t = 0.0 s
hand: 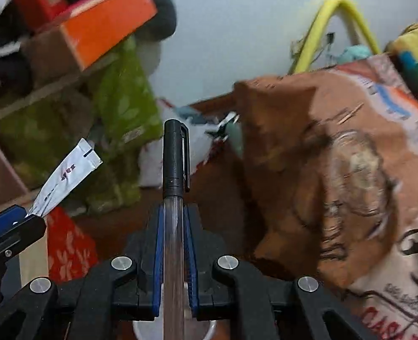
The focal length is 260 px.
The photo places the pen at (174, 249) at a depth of 0.118 meters.
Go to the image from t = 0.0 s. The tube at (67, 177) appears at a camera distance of 0.172 meters.
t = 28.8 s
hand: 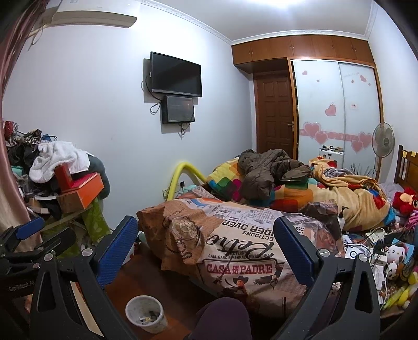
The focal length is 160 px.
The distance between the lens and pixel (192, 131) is 1.861 meters.
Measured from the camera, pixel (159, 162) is 1.561 meters away.
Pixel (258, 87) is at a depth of 2.841 meters.
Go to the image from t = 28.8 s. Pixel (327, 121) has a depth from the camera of 1.741 meters.
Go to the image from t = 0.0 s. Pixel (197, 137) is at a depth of 0.918 meters.
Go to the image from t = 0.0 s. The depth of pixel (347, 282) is 0.321 meters.
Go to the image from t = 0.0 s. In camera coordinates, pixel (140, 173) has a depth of 0.950 meters.
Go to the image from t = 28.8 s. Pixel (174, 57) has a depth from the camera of 1.354 meters.
